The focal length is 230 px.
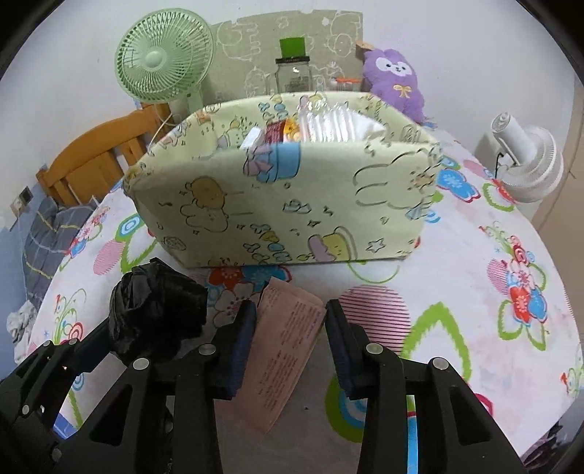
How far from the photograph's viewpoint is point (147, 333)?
0.10 metres

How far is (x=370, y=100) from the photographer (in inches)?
7.16

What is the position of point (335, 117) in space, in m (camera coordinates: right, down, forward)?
(0.037, -0.108, 0.158)

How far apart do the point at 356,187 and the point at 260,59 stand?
56.1cm

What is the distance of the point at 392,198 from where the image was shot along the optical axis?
117 mm

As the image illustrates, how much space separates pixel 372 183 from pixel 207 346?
109 mm

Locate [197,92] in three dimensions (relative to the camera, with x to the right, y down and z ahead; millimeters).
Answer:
(-212, -359, 388)

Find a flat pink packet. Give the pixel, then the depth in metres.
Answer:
(288, 343), 0.106 metres

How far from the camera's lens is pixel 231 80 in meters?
0.46

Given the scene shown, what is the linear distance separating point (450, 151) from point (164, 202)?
1.392 feet

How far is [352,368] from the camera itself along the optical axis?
0.227 ft

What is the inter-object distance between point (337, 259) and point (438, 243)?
101 millimetres

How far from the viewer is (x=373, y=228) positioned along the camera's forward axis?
135 millimetres

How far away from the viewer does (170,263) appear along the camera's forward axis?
0.19 metres

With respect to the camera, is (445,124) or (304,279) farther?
(445,124)

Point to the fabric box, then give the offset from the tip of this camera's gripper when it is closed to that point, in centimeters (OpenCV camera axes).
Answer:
(277, 204), offset (-0.8, -6.2, -0.6)

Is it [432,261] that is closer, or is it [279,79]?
[432,261]

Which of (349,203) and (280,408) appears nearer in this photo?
(280,408)

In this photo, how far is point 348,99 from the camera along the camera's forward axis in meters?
0.19
